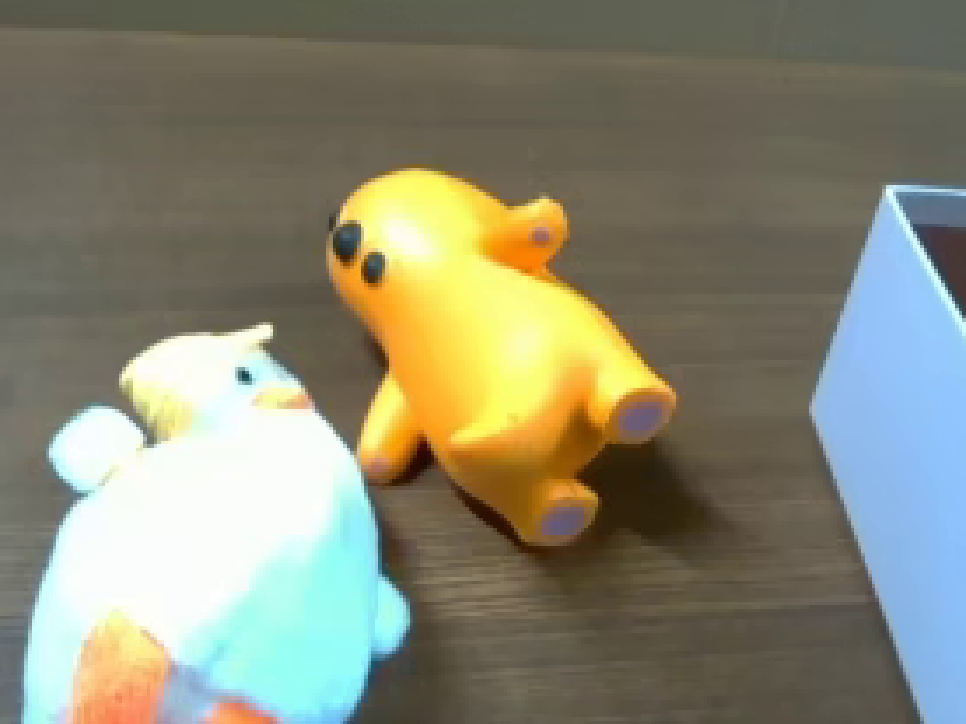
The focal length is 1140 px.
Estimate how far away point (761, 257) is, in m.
0.477
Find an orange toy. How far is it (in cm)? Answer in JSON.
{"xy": [516, 386], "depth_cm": 30.6}
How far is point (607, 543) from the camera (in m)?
0.335
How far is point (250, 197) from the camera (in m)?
0.470
